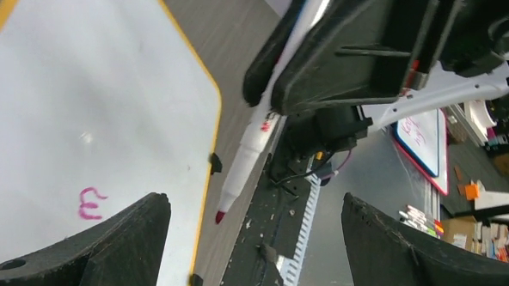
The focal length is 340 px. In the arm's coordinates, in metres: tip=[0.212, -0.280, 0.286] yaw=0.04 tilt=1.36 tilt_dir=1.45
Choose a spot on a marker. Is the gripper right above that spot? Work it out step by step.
Marker: pixel (245, 157)
Where the gripper would land: (90, 262)
Error right in the image ≈ -0.014 m (measured parallel to the ground, though from here the point appears right of the landing spot)
Error up in the image ≈ 0.013 m
Image right, in the arm's axes = (cos(yaw), sin(yaw)) = (cos(0.04), sin(0.04)) = (0.999, 0.040)
Image up, in the arm's axes = (-sin(yaw), cos(yaw)) = (-0.040, 0.999)
Move = error right × image right + error up × image up = -0.014 × (0.999, 0.040) + 0.013 × (-0.040, 0.999) = (-0.015, 0.012) m
New position = tip + move = (0.212, -0.280) + (-0.015, 0.012) = (0.197, -0.268) m
Distance to move = √((-0.015)² + 0.012²) = 0.019 m
Lined up (within 0.02 m)? 0.019 < 0.02, so yes
